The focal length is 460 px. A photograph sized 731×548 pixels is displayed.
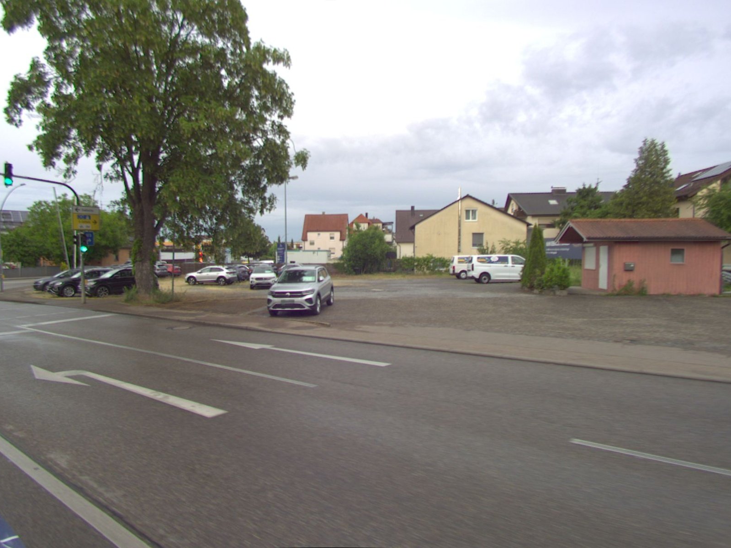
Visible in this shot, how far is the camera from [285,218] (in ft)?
113

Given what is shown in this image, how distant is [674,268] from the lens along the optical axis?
2023cm

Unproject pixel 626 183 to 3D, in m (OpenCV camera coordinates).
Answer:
(26.79, -9.11, 48.98)

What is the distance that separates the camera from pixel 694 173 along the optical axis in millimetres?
56128

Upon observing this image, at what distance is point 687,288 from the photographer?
20.1 metres

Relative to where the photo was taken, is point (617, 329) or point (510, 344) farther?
point (617, 329)

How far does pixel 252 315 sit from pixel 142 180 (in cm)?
816

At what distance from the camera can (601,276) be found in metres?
22.0

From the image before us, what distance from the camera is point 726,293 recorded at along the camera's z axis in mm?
19567

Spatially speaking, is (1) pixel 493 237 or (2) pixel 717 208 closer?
(2) pixel 717 208

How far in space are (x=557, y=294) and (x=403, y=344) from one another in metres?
13.6

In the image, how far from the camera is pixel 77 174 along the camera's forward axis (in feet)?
70.5

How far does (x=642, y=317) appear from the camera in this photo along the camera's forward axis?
1348 centimetres

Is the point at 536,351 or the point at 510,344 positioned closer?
the point at 536,351

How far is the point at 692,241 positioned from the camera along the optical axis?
65.9ft

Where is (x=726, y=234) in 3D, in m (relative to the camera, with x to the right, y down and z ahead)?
(14.54, -1.56, 19.54)

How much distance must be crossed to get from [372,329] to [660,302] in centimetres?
1158

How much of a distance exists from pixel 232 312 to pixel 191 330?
4.24 metres

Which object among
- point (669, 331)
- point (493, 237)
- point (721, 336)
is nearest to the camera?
point (721, 336)

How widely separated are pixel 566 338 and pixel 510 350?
2.66 metres

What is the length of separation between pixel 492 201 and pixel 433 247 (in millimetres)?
13075

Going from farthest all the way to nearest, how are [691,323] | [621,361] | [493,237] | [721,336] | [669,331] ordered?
[493,237] > [691,323] > [669,331] > [721,336] > [621,361]

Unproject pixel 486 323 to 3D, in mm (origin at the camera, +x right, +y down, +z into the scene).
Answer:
(3303, 1330, 12843)
